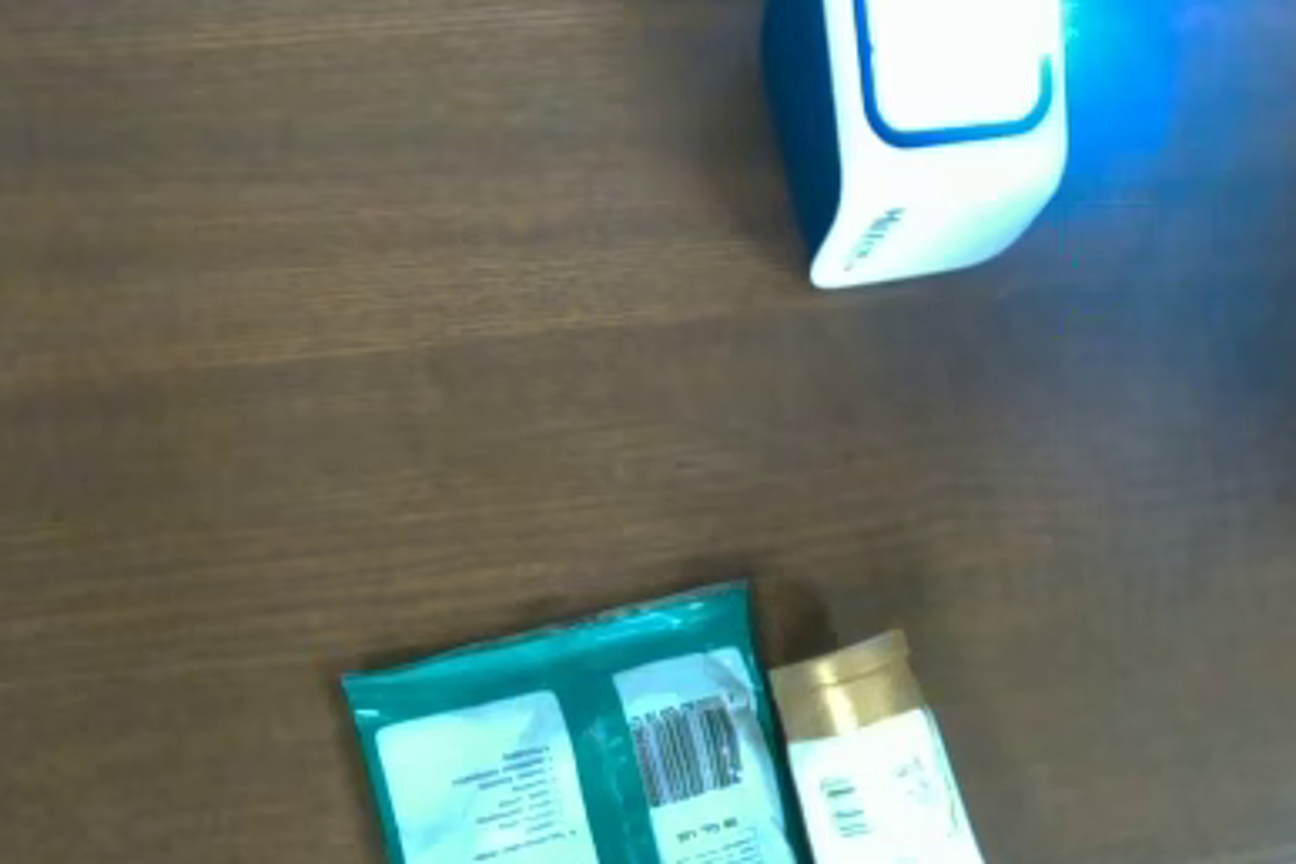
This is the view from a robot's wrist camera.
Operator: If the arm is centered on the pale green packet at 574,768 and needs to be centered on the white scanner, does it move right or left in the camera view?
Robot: right
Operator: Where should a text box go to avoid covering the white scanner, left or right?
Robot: left
